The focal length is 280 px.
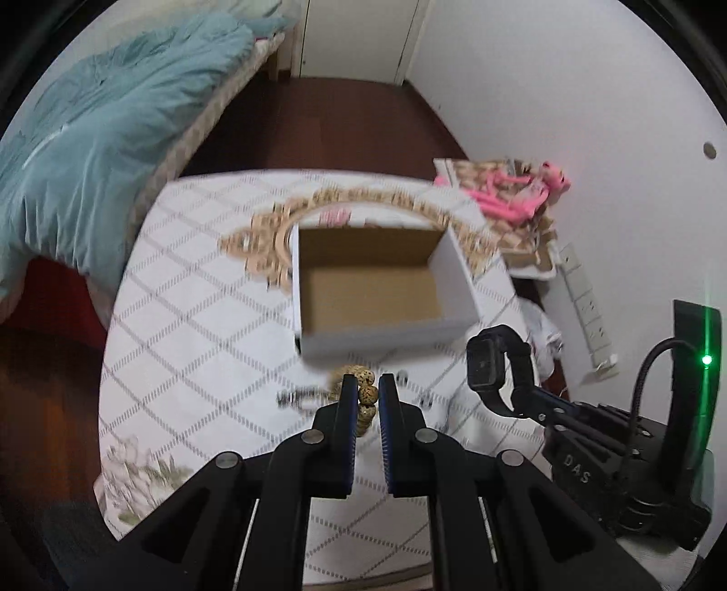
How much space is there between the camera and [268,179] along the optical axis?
0.397 meters

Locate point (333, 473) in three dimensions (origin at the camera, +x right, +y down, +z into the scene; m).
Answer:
(-0.009, 0.044, 0.065)

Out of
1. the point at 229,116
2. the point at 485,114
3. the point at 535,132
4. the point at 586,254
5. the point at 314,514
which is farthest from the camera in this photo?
the point at 229,116

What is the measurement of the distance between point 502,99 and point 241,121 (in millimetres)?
1364

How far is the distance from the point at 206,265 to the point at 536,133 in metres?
1.138

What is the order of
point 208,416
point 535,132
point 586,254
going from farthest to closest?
point 535,132 > point 586,254 > point 208,416

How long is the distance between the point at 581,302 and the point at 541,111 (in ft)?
2.364

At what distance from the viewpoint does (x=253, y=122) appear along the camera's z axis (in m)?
1.210

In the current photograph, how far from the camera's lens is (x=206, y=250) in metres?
0.321

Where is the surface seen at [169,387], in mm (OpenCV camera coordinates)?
(-213, 85, 240)

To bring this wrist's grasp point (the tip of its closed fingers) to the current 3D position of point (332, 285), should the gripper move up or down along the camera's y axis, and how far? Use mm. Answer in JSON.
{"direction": "up", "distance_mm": 63}

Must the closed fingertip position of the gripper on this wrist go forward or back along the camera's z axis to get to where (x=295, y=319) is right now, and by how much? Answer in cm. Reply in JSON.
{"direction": "forward", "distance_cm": 10.1}

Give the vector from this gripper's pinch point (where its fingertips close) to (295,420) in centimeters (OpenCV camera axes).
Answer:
(-7.0, 7.7, 12.7)

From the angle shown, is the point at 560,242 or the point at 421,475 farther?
the point at 560,242

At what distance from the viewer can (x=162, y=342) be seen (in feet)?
0.848

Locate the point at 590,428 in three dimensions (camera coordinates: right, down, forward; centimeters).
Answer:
(13.1, 7.0, 11.2)

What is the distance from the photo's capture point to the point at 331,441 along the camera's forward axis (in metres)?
0.076

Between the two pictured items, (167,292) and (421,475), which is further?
(167,292)

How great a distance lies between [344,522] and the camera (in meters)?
0.218

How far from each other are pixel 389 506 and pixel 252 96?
2178 mm

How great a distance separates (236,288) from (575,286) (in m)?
0.934

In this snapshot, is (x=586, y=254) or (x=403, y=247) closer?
(x=403, y=247)

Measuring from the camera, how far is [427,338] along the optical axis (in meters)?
0.295

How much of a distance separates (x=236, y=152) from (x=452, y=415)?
1.359m

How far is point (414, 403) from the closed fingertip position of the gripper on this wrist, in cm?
17.9

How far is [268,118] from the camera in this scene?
125.0cm

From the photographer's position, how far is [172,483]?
0.195 meters
